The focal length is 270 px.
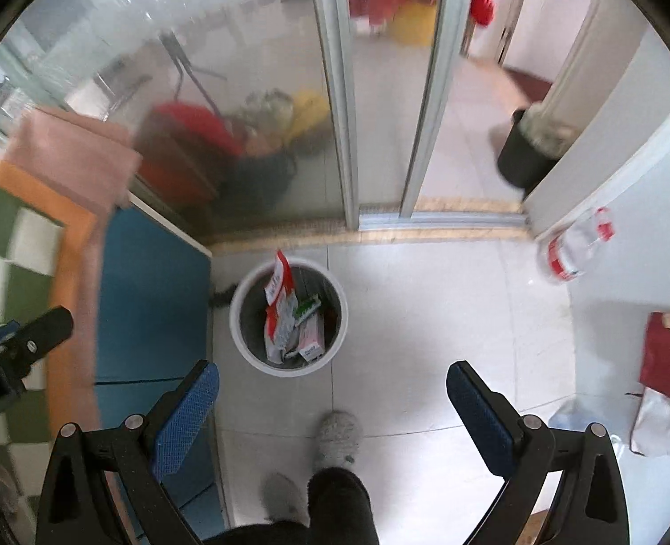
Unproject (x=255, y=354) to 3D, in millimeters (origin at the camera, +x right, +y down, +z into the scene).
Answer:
(-175, 178, 560)

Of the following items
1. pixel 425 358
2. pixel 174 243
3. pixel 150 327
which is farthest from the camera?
pixel 425 358

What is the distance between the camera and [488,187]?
2.904 ft

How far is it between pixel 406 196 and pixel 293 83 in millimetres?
477

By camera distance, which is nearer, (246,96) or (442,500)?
(246,96)

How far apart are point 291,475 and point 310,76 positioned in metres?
0.981

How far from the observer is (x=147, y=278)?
476 mm

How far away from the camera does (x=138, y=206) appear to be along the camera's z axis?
0.448 m

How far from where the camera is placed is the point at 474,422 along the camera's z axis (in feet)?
0.265

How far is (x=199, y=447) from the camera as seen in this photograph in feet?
1.835

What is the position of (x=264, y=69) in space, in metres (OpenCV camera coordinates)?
(-0.109, -0.315, 0.325)

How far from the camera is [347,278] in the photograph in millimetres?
826

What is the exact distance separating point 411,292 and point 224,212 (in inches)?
24.27

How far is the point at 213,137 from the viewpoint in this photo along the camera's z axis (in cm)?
46.3

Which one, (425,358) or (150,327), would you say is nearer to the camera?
(150,327)

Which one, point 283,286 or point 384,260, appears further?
point 384,260

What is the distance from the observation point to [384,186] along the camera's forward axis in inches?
28.78

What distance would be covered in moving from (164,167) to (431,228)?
802 mm

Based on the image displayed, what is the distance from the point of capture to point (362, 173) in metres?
0.668

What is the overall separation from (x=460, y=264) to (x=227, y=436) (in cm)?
93.0

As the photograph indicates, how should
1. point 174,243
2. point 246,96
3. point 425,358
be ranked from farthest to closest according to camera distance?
point 425,358 > point 174,243 > point 246,96

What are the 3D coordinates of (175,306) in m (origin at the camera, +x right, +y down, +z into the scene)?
(-0.390, 0.080, 0.581)

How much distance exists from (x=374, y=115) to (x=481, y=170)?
2.204ft
